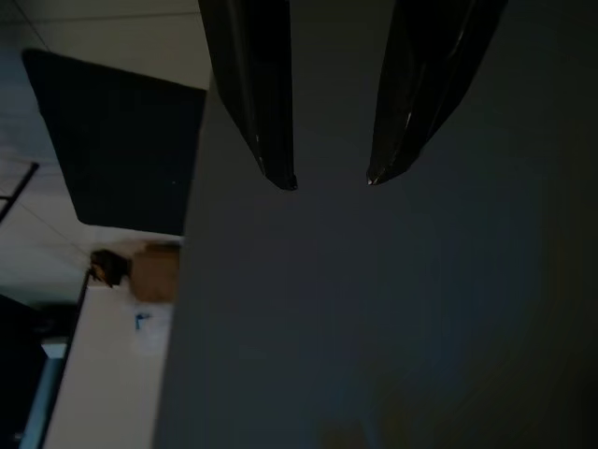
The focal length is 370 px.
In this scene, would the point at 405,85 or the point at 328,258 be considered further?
the point at 328,258

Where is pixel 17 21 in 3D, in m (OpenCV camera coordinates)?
(-0.645, -0.484, 0.857)

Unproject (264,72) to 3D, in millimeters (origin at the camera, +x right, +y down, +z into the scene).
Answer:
(-6, -28, 67)

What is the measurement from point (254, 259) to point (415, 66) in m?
0.163

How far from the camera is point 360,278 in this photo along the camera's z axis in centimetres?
21.3

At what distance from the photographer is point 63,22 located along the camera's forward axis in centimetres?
86.0

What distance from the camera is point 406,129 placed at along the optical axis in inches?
3.17

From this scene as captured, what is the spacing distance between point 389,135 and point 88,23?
40.73 inches

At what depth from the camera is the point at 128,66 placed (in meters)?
0.964

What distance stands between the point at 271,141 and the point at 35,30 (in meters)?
1.100

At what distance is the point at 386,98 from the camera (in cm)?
9.0

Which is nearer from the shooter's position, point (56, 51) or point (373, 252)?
point (373, 252)

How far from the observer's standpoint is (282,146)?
0.084m

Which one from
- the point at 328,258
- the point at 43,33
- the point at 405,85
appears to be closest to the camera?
the point at 405,85

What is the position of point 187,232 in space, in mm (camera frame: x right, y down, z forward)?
(-67, 0, 227)

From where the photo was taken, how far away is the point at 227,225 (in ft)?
0.751

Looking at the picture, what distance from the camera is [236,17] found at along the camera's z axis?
6.0cm

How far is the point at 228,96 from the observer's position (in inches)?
3.03

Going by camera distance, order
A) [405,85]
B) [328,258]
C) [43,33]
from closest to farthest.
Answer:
1. [405,85]
2. [328,258]
3. [43,33]

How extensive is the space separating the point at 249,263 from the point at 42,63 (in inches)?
41.81

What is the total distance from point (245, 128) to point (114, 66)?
1.078m

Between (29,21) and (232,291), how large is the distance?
1011 mm
